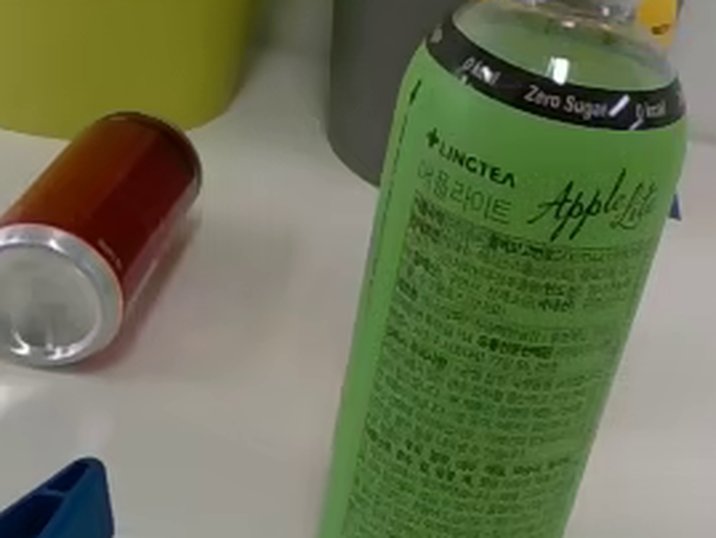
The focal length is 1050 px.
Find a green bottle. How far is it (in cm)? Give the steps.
Location: (515, 347)
Opposite edges: (372, 217), (646, 285)
Apparent span = √((646 - 372)² + (285 - 217)²) = 282 px
Physical span ≈ 6.0 cm
Distance = focal length × physical span / apparent span = 1050 × 6.0 / 282 = 22.3 cm
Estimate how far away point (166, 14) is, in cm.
48.0
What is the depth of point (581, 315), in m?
0.214
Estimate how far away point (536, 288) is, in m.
0.208
